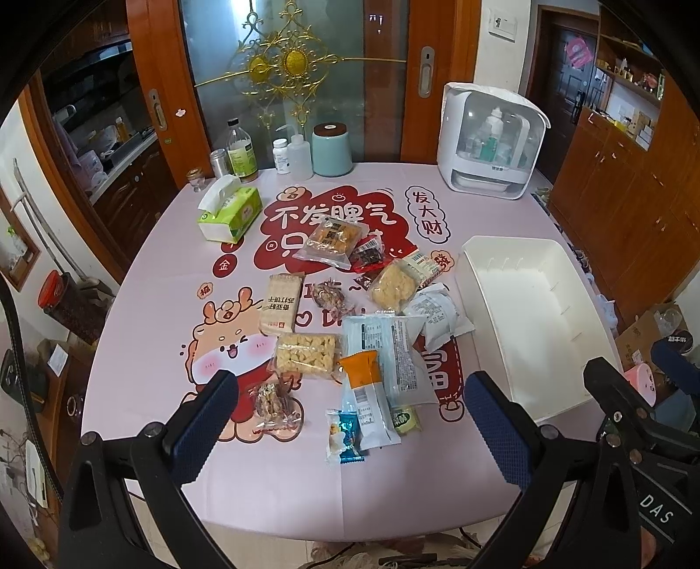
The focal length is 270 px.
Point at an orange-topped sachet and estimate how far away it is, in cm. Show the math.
Pixel: (360, 372)
Opposite edges: (356, 353), (365, 385)
Size in pixels = sqrt((365 - 356)^2 + (385 - 353)^2) = 33 px
Physical size: about 4.3 cm
Depth = focal length * physical size / size in pixels = 270 * 4.3 / 33 = 35.2 cm
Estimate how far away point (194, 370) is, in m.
0.380
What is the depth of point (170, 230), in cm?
59.3
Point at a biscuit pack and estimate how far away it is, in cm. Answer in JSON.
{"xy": [330, 238], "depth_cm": 48.5}
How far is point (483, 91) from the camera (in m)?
0.423
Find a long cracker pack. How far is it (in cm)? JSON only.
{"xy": [280, 301], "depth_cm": 43.9}
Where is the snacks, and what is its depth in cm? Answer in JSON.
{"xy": [330, 297], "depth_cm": 42.2}
